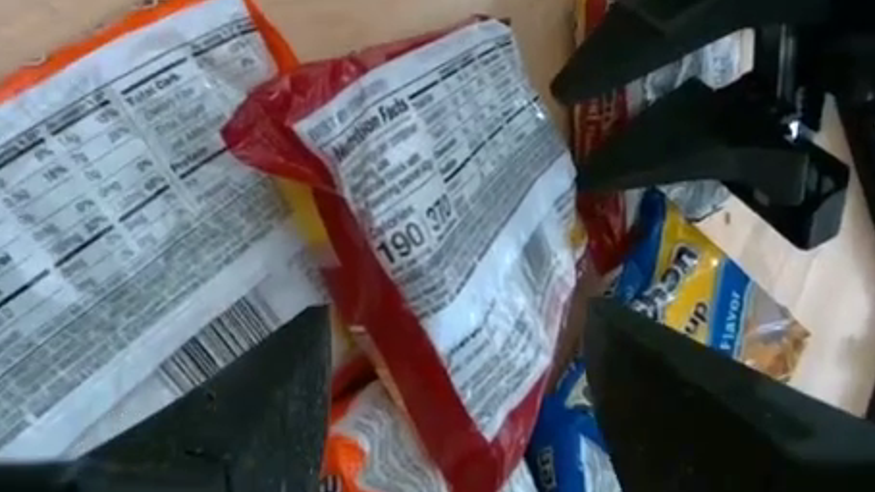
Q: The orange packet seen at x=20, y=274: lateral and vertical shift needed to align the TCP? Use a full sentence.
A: The offset is 0.084 m to the left and 0.005 m up.
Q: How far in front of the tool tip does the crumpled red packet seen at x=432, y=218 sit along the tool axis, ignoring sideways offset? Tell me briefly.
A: 0.051 m.
